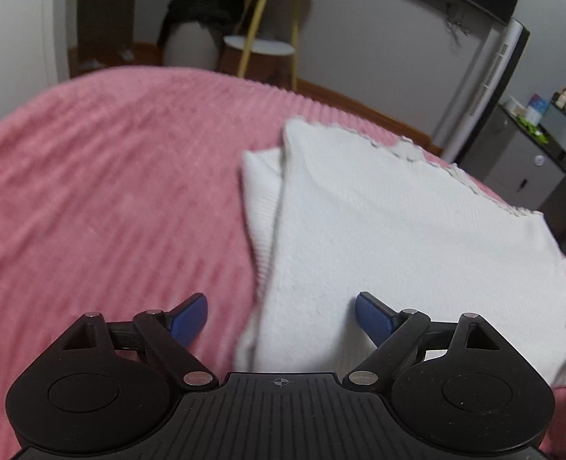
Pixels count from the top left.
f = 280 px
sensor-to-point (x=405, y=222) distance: 23.0 centimeters
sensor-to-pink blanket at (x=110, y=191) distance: 19.1 centimeters
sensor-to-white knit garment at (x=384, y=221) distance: 22.3 centimeters
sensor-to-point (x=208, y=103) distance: 28.6 centimeters
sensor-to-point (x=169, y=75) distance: 32.2 centimeters
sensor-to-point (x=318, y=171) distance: 24.0 centimeters
